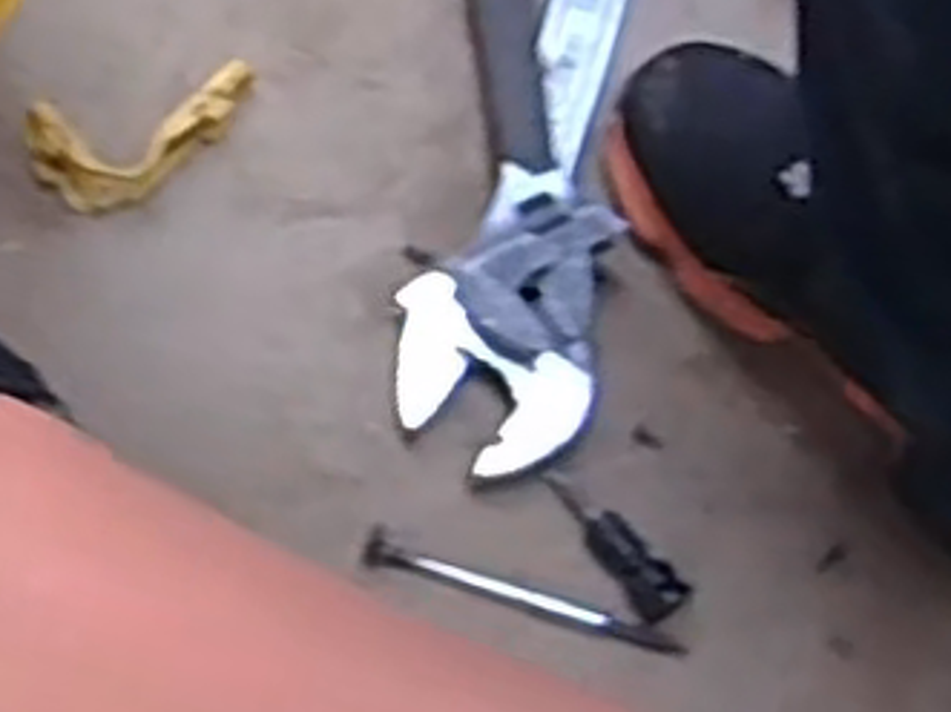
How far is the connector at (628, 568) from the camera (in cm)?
75.4
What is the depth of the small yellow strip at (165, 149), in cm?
80.0
